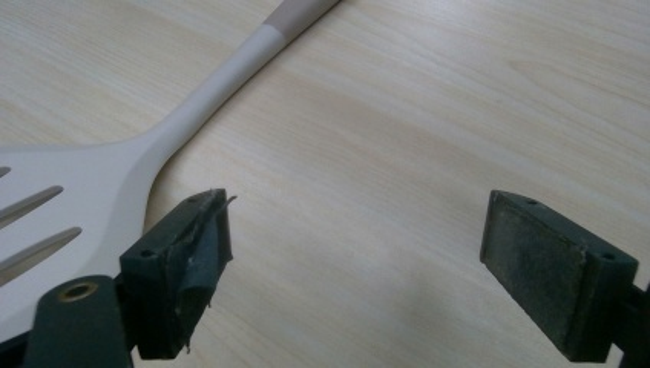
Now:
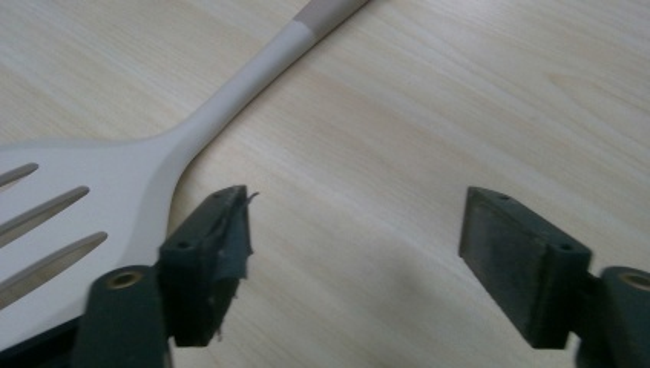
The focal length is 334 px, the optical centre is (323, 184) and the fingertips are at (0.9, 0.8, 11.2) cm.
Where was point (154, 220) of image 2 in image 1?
[128, 217]
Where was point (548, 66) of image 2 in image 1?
[506, 54]
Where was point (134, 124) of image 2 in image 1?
[109, 130]
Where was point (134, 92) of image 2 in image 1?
[109, 100]
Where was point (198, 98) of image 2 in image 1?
[173, 103]
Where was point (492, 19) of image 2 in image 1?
[452, 15]
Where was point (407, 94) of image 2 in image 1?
[376, 86]
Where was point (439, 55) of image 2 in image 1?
[404, 50]
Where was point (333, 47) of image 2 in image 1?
[303, 48]
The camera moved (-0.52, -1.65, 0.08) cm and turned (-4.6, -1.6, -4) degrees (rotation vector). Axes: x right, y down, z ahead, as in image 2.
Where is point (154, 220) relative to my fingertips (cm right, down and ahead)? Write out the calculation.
In image 1: (128, 217)
Lens distortion: small
With the camera's turn undone = (128, 217) rotated by (4.6, 1.6, 4) degrees = (140, 177)
Shift in y = 177 - 220 = -43 px
Pixels from centre = 177 - 184 = -7 px
Depth = (focal length * move down - pixels from centre * move ahead) / shift = (334 * (-1.65) - (-7) * 0.08) / (-43) = (-551.1 - (-0.56)) / (-43) = -550.54 / (-43) = 12.8 cm
Right of the camera = (x - centre x) * depth / focal length = (154 - 323) * 12.8 / 334 = -6.5 cm
Down from the camera = (y - centre y) * depth / focal length = (220 - 184) * 12.8 / 334 = 1.4 cm
From the fingertips = (right, down, depth) - fingertips = (-6.5, 1.4, 12.8) - (0.9, 0.8, 11.2) = (-7.4, 0.6, 1.6) cm
Is that point where the fingertips would close? no
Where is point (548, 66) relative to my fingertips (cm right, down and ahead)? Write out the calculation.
In image 1: (506, 54)
Lens distortion: small
With the camera's turn undone = (506, 54) rotated by (4.6, 1.6, 4) degrees = (535, 34)
Shift in y = 34 - 66 = -32 px
Pixels from centre = 34 - 184 = -150 px
Depth = (focal length * move down - pixels from centre * move ahead) / shift = (334 * (-1.65) - (-150) * 0.08) / (-32) = (-551.1 - (-12)) / (-32) = -539.1 / (-32) = 16.8 cm
Right of the camera = (x - centre x) * depth / focal length = (548 - 323) * 16.8 / 334 = 11.3 cm
Down from the camera = (y - centre y) * depth / focal length = (66 - 184) * 16.8 / 334 = -5.9 cm
From the fingertips = (right, down, depth) - fingertips = (11.3, -5.9, 16.8) - (0.9, 0.8, 11.2) = (10.4, -6.7, 5.6) cm
Is that point where the fingertips would close? no
